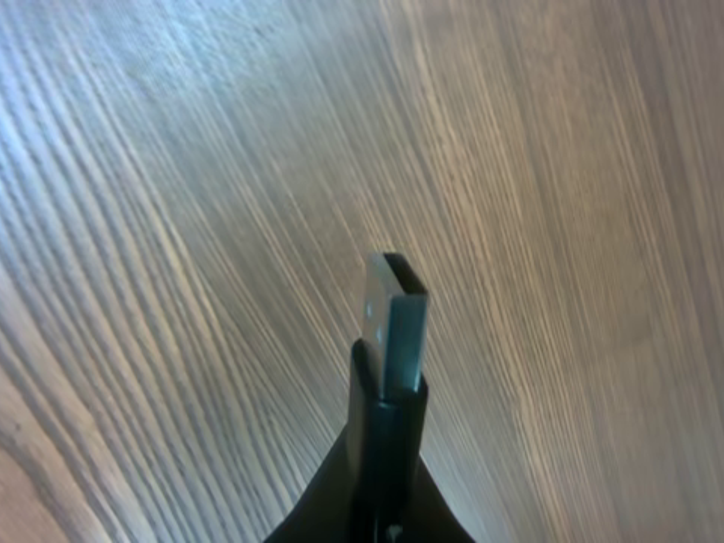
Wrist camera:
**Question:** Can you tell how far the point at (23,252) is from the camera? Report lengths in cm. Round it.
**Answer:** 21 cm.

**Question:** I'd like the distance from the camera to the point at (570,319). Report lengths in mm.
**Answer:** 272 mm.

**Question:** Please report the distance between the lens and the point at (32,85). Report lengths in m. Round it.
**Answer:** 0.19 m.

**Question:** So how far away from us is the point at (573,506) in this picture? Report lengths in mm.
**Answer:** 307 mm.

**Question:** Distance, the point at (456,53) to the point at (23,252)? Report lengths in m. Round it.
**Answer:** 0.21 m.

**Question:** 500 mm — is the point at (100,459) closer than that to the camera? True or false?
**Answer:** True.

